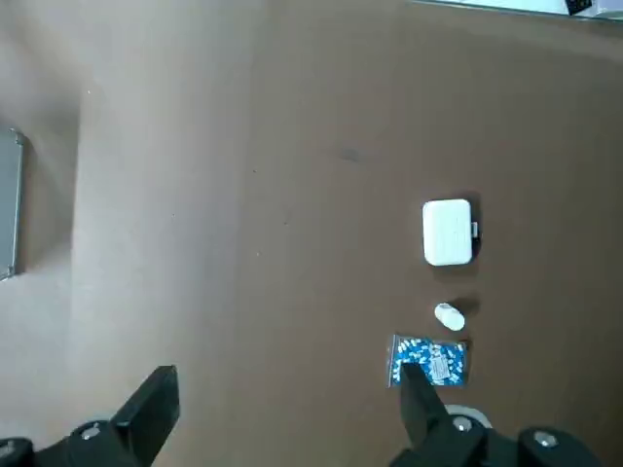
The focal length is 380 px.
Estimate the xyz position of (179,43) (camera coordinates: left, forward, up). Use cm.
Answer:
(21.9, 61.4, 31.5)

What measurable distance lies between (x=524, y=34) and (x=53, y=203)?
846 millimetres

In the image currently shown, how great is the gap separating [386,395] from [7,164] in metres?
0.744

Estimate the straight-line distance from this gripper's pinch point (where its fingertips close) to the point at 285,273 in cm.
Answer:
50.2

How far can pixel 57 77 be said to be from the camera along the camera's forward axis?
61.4cm

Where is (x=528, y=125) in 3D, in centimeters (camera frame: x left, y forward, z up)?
(-37.0, 64.2, 18.8)

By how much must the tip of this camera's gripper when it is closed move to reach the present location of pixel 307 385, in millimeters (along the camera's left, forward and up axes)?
(2, 522, -217)

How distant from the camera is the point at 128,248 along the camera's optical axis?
0.646 meters

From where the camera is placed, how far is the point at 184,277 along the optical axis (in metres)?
0.653

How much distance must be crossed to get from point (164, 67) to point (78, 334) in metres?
0.484

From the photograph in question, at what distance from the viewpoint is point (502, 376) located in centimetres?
68.5

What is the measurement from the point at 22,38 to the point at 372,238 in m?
0.660

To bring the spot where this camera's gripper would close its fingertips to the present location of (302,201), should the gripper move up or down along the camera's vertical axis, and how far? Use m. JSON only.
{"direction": "up", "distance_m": 0.111}

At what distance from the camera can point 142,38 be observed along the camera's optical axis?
0.612 metres

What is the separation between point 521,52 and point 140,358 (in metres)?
0.846

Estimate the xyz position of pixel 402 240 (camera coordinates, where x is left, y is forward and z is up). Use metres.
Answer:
(-0.156, 0.656, -0.010)

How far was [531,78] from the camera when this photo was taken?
636 millimetres

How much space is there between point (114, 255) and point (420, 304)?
0.540 m

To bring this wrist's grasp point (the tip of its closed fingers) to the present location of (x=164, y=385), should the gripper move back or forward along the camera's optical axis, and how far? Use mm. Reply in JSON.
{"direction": "back", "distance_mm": 29}

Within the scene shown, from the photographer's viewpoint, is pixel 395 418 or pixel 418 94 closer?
pixel 418 94

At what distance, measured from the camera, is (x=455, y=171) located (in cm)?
64.7

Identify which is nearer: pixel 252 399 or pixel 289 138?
pixel 289 138

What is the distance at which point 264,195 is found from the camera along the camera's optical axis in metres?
0.642

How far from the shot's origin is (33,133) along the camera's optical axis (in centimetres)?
62.2

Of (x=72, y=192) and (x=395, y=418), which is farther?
(x=395, y=418)
